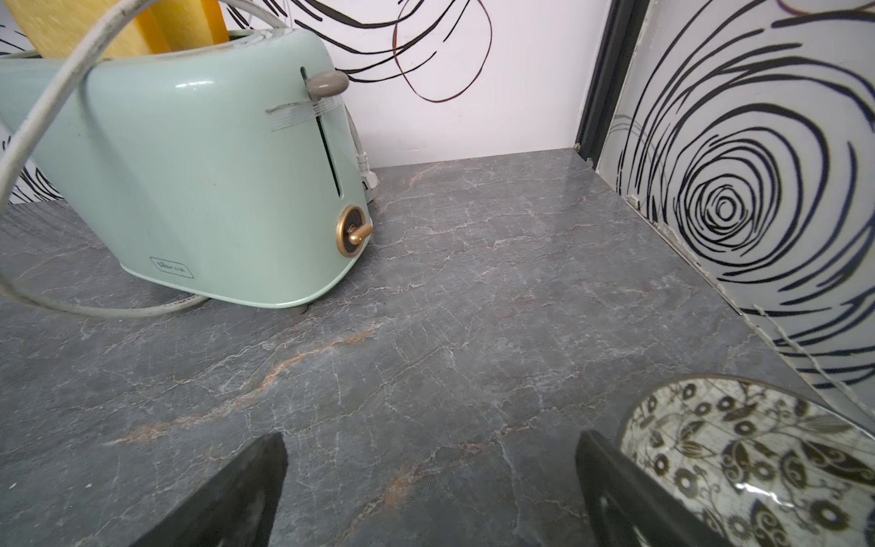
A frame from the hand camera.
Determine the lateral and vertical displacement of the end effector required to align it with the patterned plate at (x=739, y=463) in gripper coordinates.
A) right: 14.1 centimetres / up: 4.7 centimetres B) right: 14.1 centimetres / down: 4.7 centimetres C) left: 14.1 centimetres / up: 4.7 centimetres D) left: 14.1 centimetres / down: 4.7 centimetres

B

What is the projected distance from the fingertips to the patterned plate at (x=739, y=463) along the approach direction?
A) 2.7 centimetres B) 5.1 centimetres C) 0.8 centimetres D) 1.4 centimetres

A

